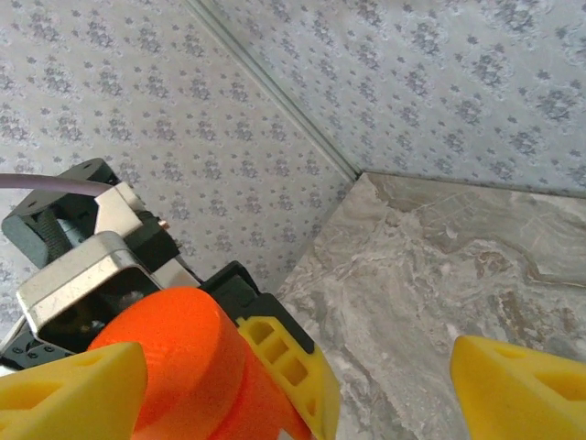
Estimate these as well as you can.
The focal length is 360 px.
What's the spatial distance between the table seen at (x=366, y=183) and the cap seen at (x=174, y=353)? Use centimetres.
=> 81.9
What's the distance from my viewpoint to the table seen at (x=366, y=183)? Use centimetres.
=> 88.2
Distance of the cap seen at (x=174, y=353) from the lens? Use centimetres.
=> 10.2
